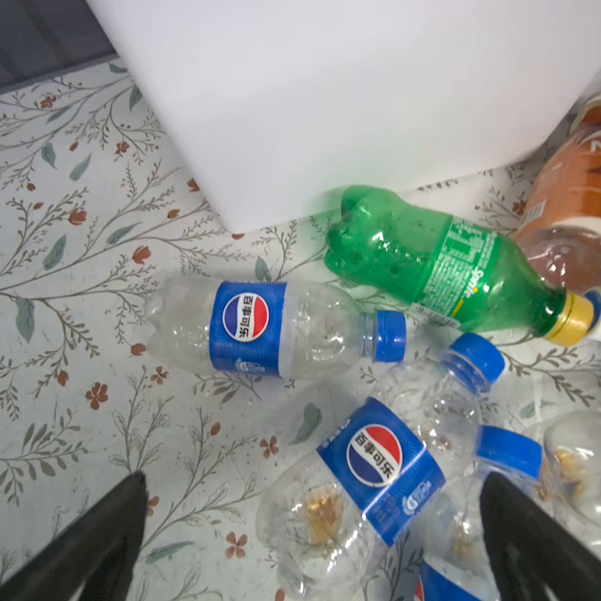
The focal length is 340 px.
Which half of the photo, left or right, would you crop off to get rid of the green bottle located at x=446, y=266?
Right
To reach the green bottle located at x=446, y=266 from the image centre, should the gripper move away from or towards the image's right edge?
Towards
